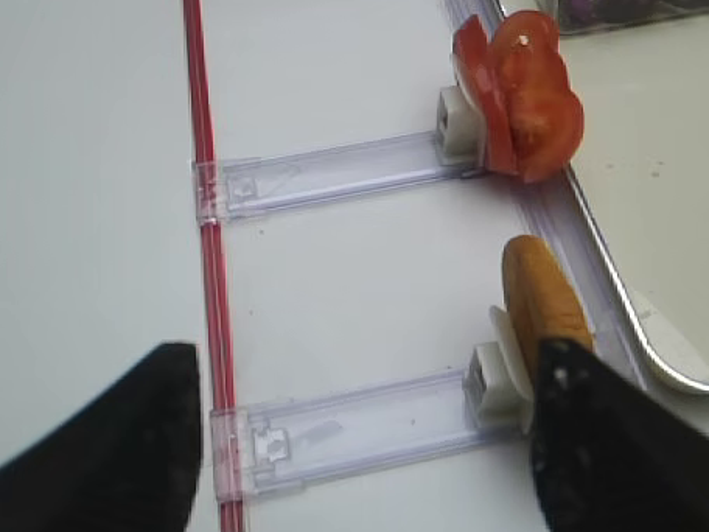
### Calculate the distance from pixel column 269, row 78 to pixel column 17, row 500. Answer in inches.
15.7

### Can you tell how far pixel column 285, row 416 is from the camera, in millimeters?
347

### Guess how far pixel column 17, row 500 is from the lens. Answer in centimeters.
7.5

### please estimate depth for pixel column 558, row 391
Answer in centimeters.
10.7

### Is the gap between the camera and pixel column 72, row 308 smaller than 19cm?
no

